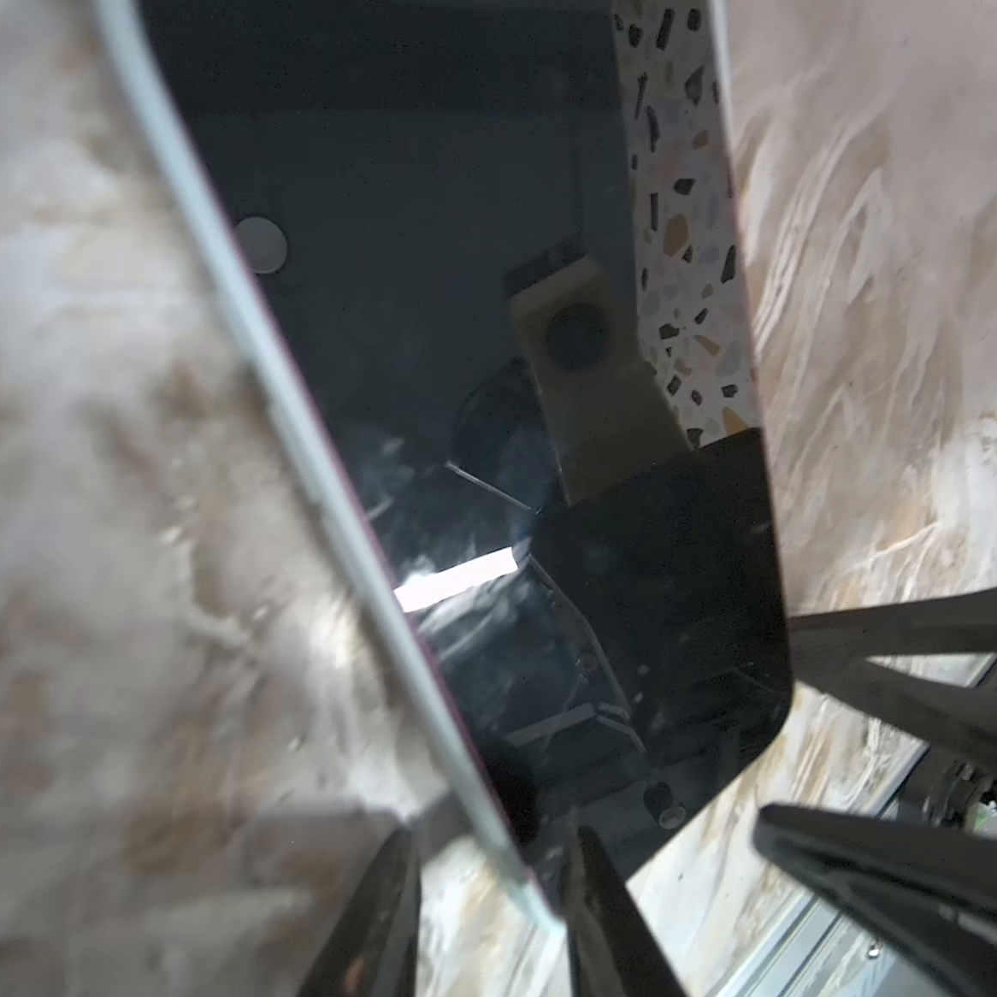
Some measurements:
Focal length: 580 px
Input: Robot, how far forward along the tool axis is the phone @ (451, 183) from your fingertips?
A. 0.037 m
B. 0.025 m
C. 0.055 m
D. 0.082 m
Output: B
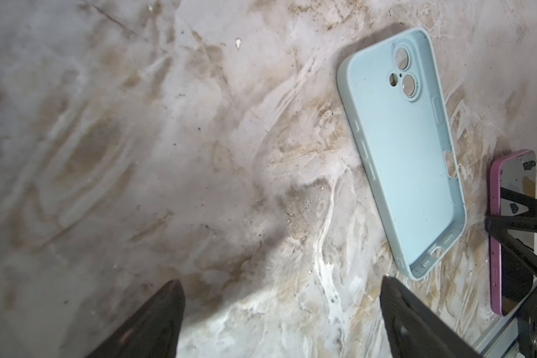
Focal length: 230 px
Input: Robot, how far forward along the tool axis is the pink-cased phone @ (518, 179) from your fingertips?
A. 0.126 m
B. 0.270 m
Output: A
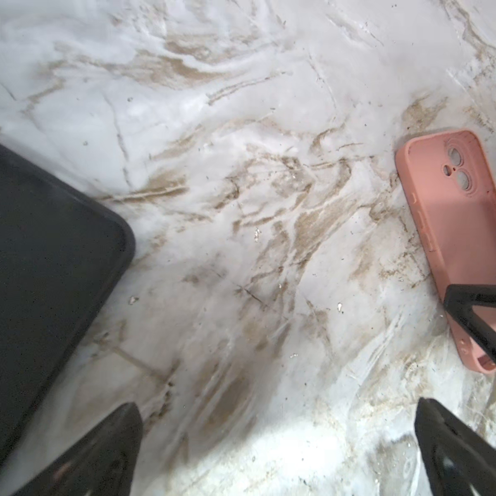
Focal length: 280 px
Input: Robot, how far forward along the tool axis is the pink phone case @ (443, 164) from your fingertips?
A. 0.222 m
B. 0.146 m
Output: B
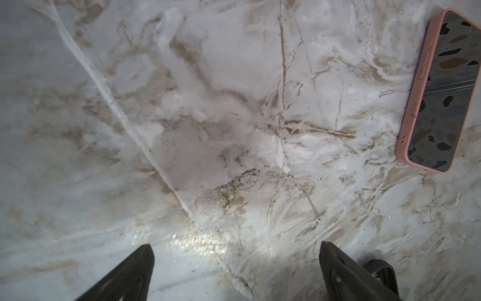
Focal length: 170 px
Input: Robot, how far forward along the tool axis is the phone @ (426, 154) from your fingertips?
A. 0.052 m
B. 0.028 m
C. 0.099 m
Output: C
